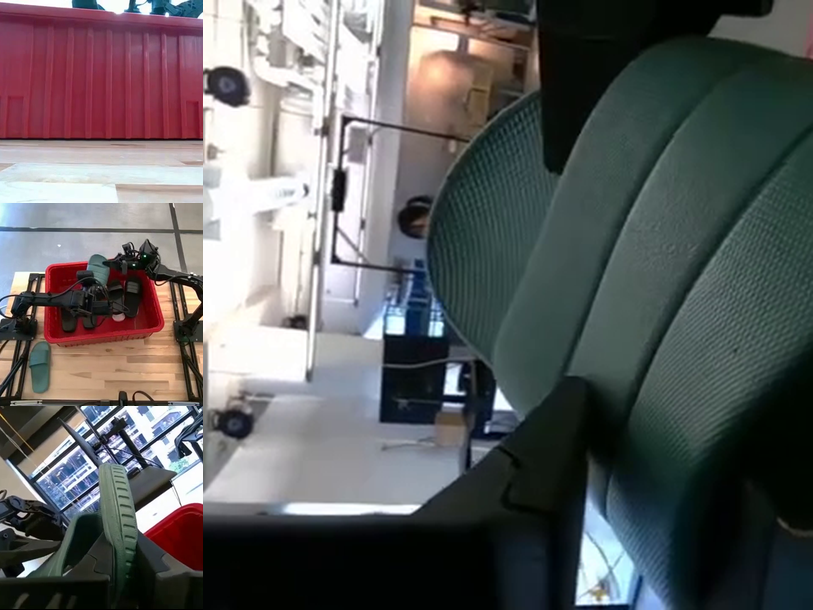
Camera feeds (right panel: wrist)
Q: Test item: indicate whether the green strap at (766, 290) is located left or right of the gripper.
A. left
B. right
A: B
